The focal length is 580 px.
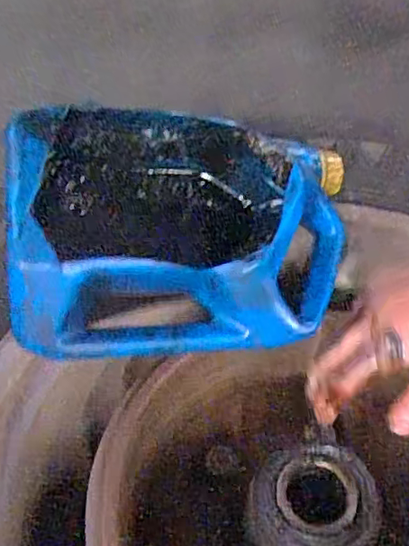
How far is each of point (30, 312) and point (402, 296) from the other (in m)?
0.386

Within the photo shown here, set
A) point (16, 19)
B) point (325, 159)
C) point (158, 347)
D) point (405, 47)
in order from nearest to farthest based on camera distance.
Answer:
point (16, 19), point (158, 347), point (325, 159), point (405, 47)

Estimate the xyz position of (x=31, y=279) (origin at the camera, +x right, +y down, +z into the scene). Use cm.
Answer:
(-13.0, 0.5, 43.8)

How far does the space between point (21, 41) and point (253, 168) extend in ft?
0.792

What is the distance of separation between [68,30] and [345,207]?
0.334m

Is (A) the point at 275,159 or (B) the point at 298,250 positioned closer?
(A) the point at 275,159

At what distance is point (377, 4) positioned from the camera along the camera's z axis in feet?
4.841

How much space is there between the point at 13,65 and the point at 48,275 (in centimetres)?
17.8

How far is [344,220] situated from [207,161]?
16.8 cm

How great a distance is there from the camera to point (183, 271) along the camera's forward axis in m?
0.464

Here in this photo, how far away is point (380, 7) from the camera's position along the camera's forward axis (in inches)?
58.04

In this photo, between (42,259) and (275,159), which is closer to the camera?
(42,259)

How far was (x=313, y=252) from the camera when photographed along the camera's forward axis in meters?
0.574

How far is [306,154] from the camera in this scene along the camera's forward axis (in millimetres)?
553

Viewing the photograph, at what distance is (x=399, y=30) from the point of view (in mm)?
1544

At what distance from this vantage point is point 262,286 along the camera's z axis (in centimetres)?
49.7

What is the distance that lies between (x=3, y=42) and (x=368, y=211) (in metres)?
0.394

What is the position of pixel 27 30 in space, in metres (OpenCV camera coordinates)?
(-0.132, -0.181, 0.440)

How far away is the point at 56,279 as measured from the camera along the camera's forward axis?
0.439 m

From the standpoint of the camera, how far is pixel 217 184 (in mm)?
600

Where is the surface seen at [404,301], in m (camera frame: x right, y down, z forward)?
(0.216, 0.031, 0.614)

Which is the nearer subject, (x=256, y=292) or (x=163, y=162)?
(x=256, y=292)

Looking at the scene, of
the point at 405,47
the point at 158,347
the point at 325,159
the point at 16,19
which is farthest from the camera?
the point at 405,47
